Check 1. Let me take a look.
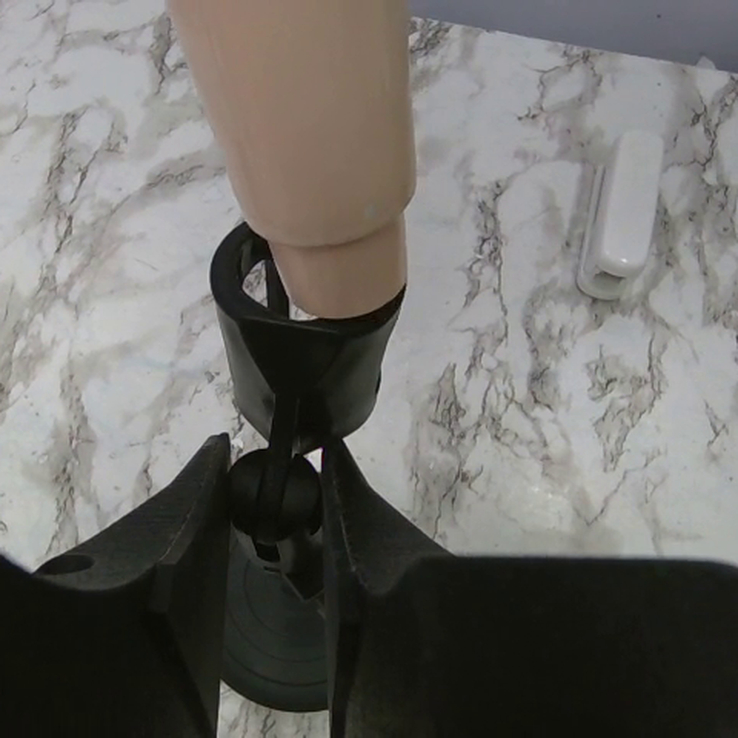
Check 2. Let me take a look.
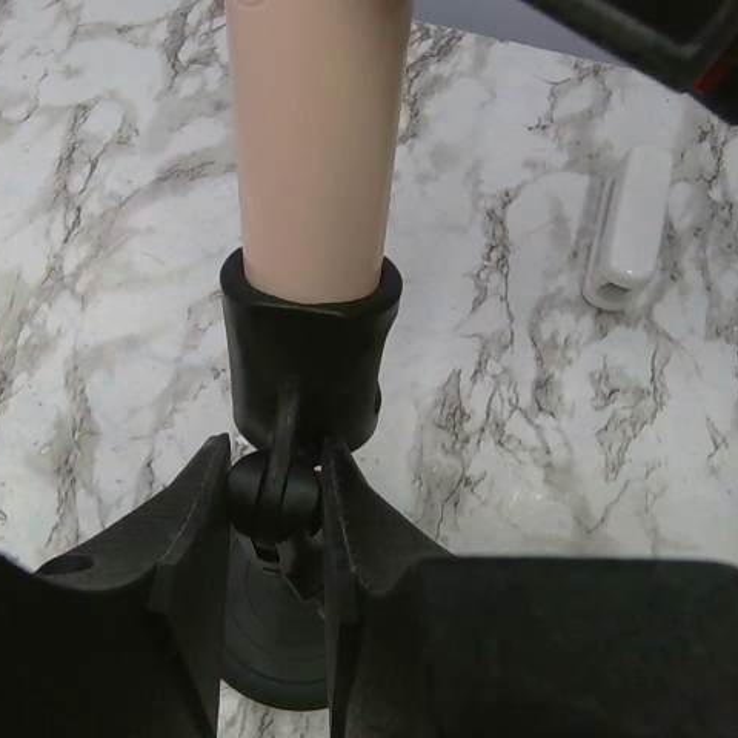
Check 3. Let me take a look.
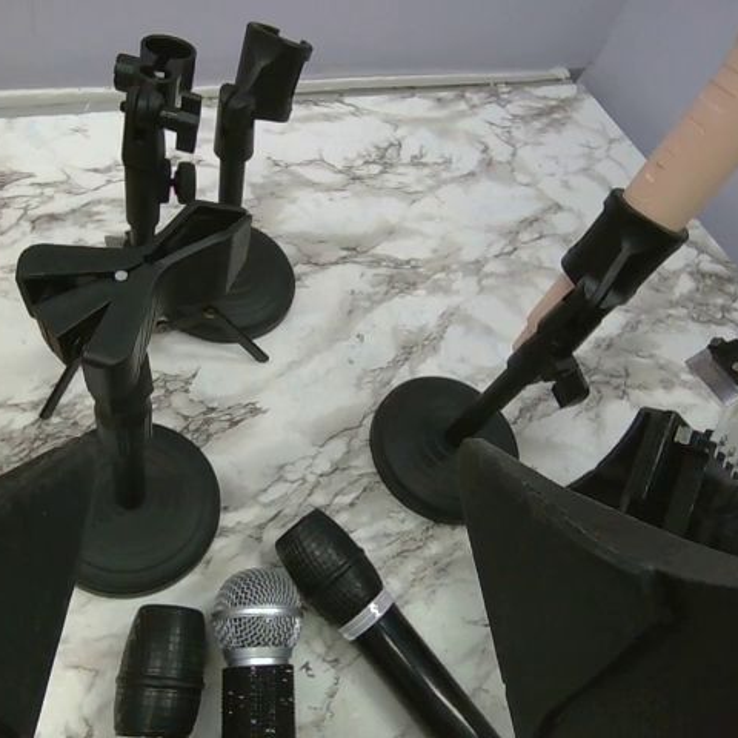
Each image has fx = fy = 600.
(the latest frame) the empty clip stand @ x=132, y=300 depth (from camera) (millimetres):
187
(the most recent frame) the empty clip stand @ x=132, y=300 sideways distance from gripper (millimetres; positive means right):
-47
